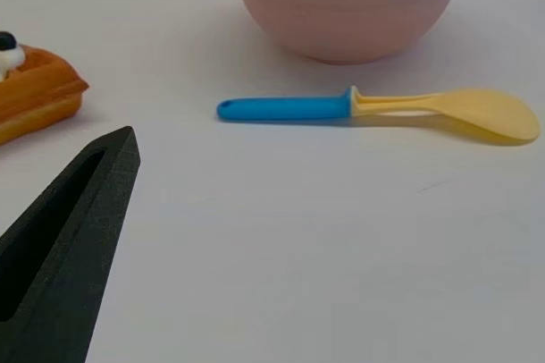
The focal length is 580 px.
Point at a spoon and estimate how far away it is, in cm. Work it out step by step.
Pixel: (482, 107)
Endpoints: (266, 97), (536, 118)
Span in the image = sqrt((536 - 266)^2 + (118 - 97)^2) = 271 px
True span ≈ 15.8 cm
Distance from the camera = focal length * true span / span in the image = 580 * 15.8 / 271 = 33.8 cm
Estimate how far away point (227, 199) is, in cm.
29.8
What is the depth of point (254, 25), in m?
0.450
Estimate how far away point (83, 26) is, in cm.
46.6
